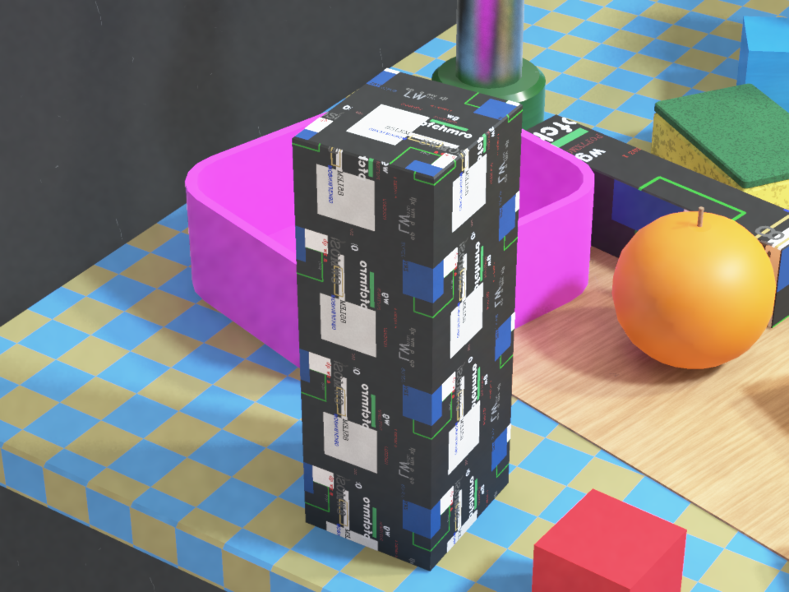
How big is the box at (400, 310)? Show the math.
True span ≈ 21.4 cm
Edge pixels: (391, 555), (409, 74)
Span in pixels = √((409 - 391)² + (555 - 74)²) = 481 px
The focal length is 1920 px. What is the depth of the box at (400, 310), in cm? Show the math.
Distance = focal length · true span / span in pixels = 1920 · 21.4 / 481 = 85.4 cm
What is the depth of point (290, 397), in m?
0.959
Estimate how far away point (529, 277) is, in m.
0.998
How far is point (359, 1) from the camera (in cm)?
147.9
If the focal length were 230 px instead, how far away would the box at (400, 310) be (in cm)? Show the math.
Distance = focal length · true span / span in pixels = 230 · 21.4 / 481 = 10.2 cm
